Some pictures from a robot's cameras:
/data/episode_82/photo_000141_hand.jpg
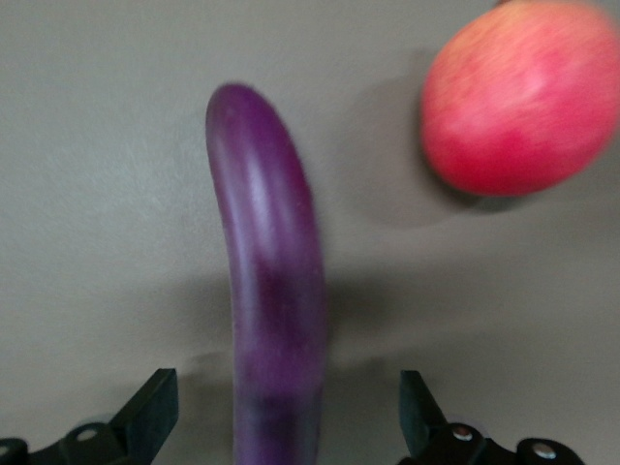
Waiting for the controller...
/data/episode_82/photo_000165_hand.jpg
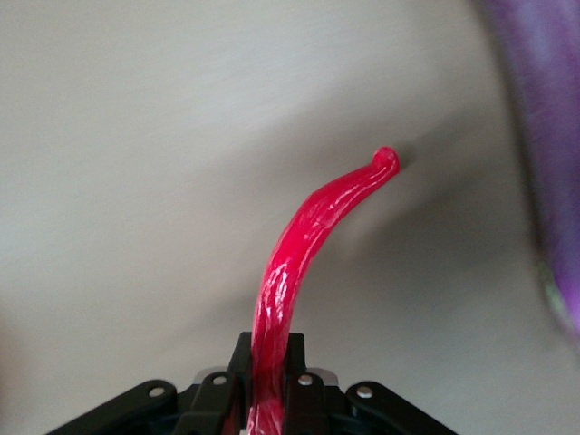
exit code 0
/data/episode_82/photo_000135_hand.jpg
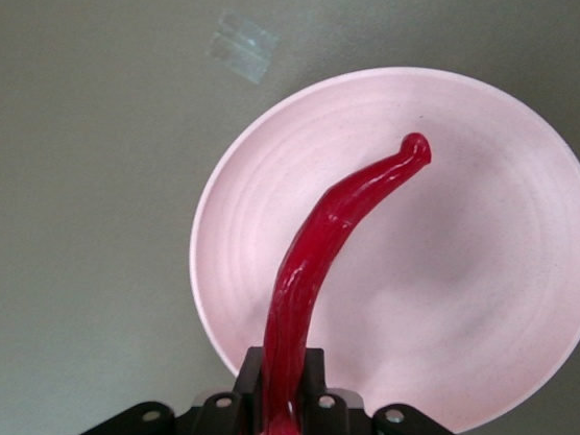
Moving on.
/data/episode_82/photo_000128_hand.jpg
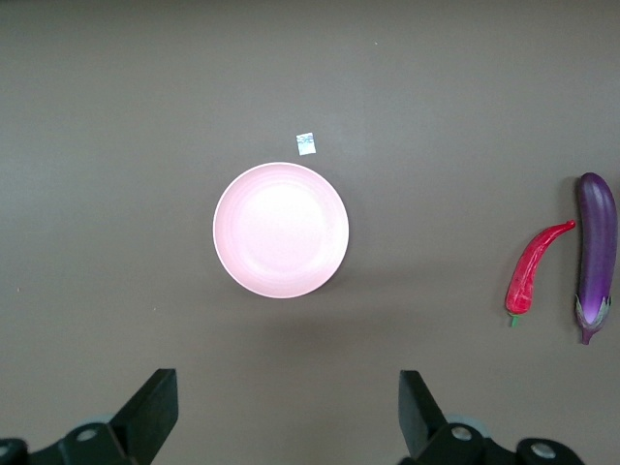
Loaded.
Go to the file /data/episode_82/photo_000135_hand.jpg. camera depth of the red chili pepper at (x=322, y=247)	6 inches
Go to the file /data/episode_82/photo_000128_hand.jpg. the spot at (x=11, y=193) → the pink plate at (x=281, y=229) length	17 inches
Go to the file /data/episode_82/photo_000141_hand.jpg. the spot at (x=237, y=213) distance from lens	6 inches
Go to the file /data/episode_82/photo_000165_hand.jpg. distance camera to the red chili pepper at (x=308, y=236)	6 inches
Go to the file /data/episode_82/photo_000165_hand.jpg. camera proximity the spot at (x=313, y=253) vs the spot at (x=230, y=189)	The spot at (x=313, y=253)
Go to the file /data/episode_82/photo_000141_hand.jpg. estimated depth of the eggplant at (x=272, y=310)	6 inches
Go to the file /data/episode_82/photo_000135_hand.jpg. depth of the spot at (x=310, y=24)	7 inches
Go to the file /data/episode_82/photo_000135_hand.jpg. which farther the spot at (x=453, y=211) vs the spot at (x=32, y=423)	The spot at (x=32, y=423)
